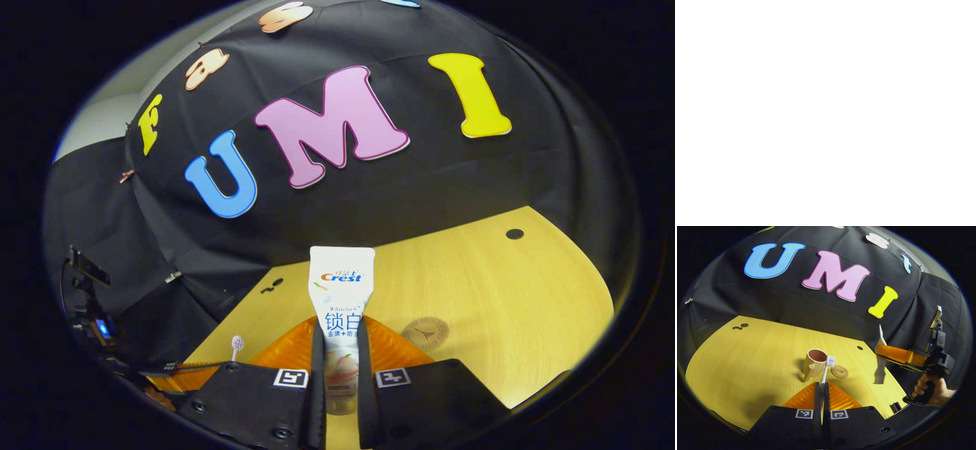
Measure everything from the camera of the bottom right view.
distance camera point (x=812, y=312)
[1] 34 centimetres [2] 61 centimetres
[2]
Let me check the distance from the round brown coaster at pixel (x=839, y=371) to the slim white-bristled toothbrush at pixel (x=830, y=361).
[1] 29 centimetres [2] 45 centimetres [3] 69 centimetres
[1]
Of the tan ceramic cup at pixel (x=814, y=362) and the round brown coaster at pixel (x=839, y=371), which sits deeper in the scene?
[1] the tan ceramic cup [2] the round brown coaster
[2]
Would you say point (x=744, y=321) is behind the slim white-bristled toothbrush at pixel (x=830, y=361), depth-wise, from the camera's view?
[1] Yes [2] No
[1]
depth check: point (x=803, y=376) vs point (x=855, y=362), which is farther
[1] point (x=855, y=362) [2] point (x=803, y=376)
[1]
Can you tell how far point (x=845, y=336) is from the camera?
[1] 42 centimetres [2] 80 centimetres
[2]
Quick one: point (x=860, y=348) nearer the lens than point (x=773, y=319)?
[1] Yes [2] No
[2]
